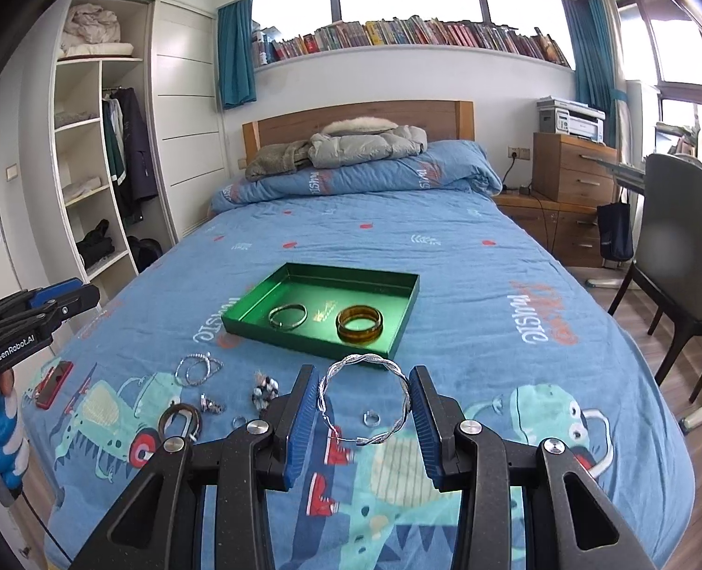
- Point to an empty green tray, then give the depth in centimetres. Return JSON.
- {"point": null, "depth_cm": null}
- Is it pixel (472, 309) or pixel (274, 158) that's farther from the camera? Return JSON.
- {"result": "pixel (274, 158)"}
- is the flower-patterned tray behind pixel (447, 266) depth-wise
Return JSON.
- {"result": null}
